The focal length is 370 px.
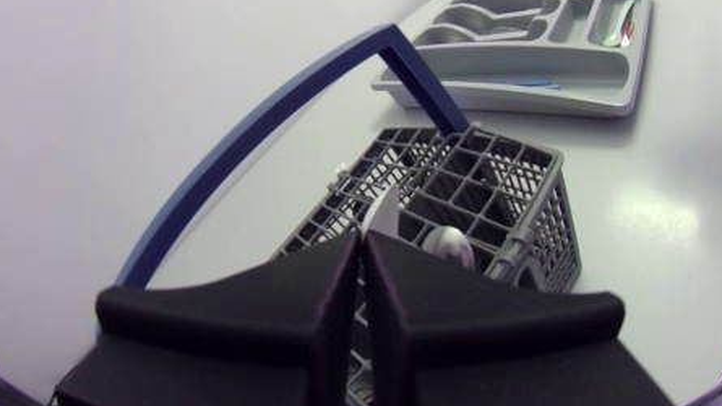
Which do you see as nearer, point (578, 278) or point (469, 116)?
point (578, 278)

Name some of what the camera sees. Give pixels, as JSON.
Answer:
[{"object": "spoon", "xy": [448, 246]}, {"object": "basket", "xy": [508, 194]}]

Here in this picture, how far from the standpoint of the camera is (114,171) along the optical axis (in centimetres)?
57.8

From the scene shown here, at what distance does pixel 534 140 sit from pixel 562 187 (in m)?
0.187

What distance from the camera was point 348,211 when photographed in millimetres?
246

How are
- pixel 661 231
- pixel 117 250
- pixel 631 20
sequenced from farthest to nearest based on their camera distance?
pixel 117 250, pixel 631 20, pixel 661 231

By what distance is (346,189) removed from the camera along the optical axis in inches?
10.24

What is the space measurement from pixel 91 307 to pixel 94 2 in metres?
0.605

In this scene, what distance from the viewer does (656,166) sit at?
234 mm

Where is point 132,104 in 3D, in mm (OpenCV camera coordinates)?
(-423, -164, 566)

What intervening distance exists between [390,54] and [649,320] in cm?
23.5

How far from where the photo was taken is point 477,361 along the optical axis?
4.1cm

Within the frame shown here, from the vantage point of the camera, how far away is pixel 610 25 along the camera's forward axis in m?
0.352

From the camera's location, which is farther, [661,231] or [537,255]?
[661,231]

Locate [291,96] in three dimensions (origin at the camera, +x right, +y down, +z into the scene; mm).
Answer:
(-29, -44, 146)

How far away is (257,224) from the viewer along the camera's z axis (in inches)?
21.64

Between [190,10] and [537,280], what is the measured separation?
701 mm

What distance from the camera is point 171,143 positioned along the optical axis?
629mm
